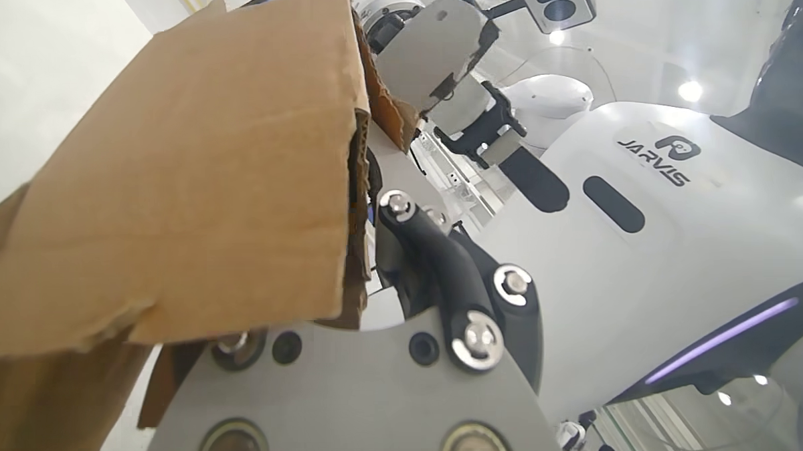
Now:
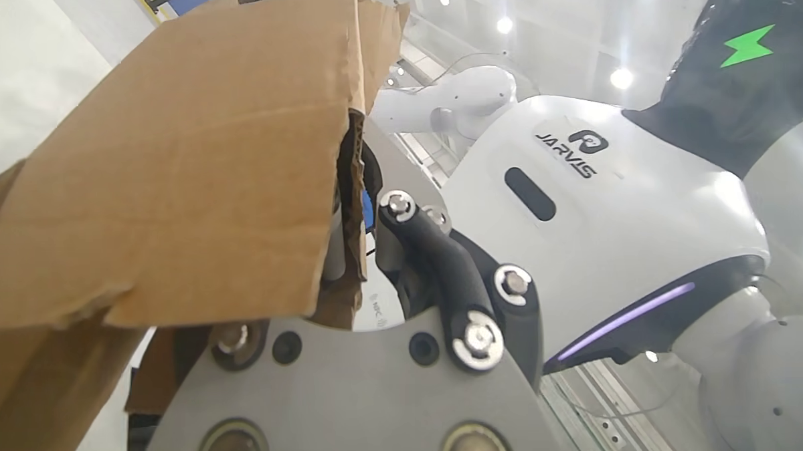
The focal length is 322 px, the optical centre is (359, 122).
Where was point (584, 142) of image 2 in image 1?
[674, 148]
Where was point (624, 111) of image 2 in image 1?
[712, 117]
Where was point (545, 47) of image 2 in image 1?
[602, 58]
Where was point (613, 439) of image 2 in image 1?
out of view
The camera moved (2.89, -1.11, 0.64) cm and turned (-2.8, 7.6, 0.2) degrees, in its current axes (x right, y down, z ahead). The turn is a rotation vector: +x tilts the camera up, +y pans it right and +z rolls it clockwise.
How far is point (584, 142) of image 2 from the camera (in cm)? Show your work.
In image 1: (674, 148)
Lens distortion: too large to triangulate
Depth by eye: about 31.8 cm
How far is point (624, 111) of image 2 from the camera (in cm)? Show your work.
In image 1: (712, 117)
Lens distortion: too large to triangulate
Depth by eye: about 36.3 cm
